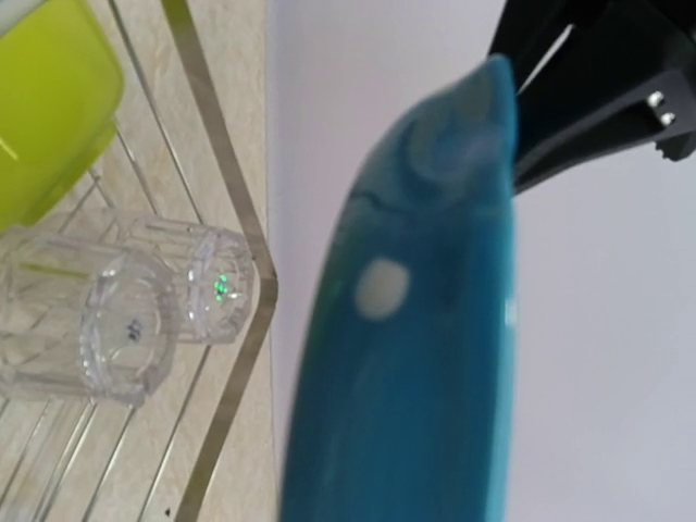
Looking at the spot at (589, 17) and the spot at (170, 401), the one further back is the spot at (170, 401).
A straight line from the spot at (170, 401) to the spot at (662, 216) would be 0.542m long.
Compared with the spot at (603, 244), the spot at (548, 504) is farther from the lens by 0.104m.
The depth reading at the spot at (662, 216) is 0.562m.
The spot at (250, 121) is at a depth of 0.570m.
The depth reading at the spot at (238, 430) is 0.613m.
